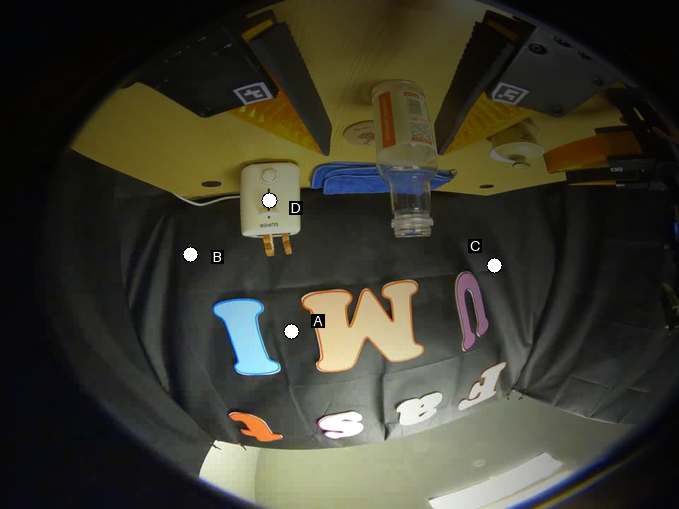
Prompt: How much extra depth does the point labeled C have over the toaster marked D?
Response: Approx. 28.7 cm.

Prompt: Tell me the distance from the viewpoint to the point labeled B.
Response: Approx. 53.5 cm.

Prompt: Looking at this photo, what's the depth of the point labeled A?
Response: Approx. 58.1 cm.

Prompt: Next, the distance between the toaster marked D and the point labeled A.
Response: Approx. 39.7 cm.

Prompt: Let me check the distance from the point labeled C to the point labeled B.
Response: Approx. 97.3 cm.

